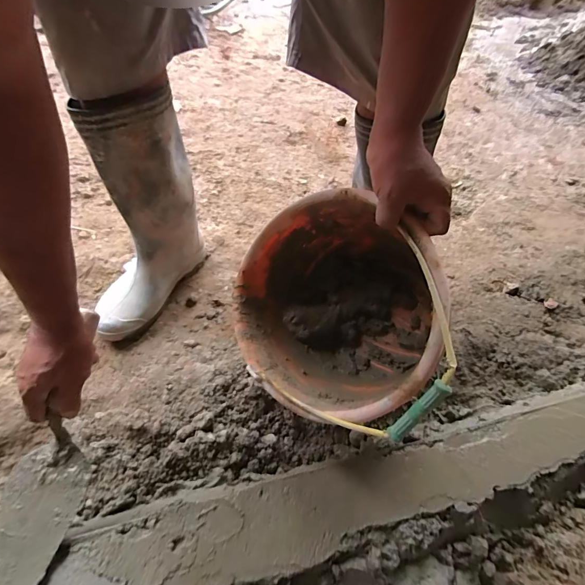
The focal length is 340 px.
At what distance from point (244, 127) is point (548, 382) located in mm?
1017

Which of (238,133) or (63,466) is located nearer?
(63,466)

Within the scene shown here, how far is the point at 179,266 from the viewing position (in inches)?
25.00

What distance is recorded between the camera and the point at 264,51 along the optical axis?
59.94 inches

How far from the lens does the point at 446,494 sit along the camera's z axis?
44.8 centimetres

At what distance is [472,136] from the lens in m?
1.191

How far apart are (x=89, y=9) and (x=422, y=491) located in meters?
0.677

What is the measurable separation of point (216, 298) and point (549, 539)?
617mm

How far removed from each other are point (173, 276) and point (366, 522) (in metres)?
0.491

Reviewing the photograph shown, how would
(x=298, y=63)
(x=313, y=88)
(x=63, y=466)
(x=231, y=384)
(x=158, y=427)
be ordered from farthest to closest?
(x=313, y=88), (x=231, y=384), (x=158, y=427), (x=298, y=63), (x=63, y=466)

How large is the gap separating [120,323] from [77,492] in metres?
0.264

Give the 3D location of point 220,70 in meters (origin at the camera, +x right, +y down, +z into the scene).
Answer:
(-0.274, -0.834, 1.261)

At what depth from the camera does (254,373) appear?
0.466 meters

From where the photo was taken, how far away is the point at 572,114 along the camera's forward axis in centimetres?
129.8

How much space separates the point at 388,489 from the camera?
44.3 centimetres

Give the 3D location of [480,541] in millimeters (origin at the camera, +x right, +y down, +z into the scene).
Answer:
(234, 313, 443)

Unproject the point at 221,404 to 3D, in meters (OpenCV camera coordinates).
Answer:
(-0.124, 0.192, 0.576)

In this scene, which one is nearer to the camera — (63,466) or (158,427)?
(63,466)

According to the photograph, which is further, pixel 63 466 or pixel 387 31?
pixel 63 466

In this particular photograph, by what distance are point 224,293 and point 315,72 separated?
414mm

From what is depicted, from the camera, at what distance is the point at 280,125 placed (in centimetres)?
107.5

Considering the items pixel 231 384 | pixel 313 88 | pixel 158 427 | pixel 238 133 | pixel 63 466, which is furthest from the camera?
pixel 313 88

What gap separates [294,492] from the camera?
42.8 centimetres
